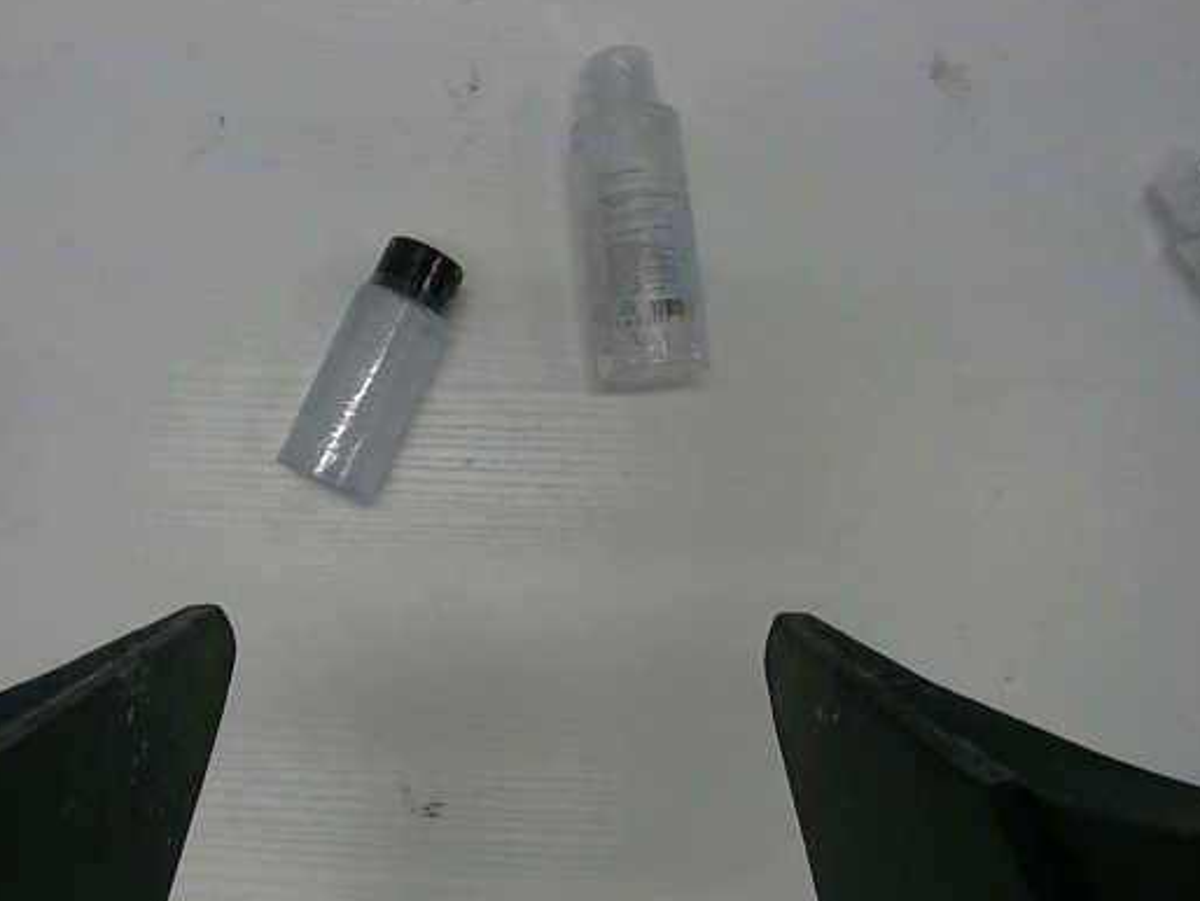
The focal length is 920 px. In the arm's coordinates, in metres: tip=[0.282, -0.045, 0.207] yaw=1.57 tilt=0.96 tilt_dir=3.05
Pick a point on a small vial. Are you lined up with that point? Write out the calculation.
Small vial: at (388, 346)
Where the gripper would land, going straight down: (455, 605)
Offset right in the image ≈ -0.025 m
Offset up in the image ≈ 0.088 m
Image right, in the arm's axes = (cos(yaw), sin(yaw)) = (cos(1.57), sin(1.57)) = (0.001, 1.000)
Image up, in the arm's axes = (-sin(yaw), cos(yaw)) = (-1.000, 0.001)
Move = offset right * image right + offset up * image up = -0.025 * (0.001, 1.000) + 0.088 * (-1.000, 0.001) = (-0.088, -0.025) m
Goal = tip + move = (0.282, -0.045) + (-0.088, -0.025) = (0.194, -0.070) m
Distance to move = sqrt((-0.088)^2 + (-0.025)^2) = 0.091 m
Lined up (within 0.02 m)? 0.091 >= 0.02, so no
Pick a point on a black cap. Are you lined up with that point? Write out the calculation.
Black cap: at (414, 269)
Where the gripper would land, going straight down: (455, 605)
Offset right in the image ≈ -0.017 m
Offset up in the image ≈ 0.115 m
Image right, in the arm's axes = (cos(yaw), sin(yaw)) = (cos(1.57), sin(1.57)) = (0.001, 1.000)
Image up, in the arm's axes = (-sin(yaw), cos(yaw)) = (-1.000, 0.001)
Move = offset right * image right + offset up * image up = -0.017 * (0.001, 1.000) + 0.115 * (-1.000, 0.001) = (-0.115, -0.017) m
Goal = tip + move = (0.282, -0.045) + (-0.115, -0.017) = (0.167, -0.062) m
Distance to move = sqrt((-0.115)^2 + (-0.017)^2) = 0.116 m
Lined up (within 0.02 m)? 0.116 >= 0.02, so no
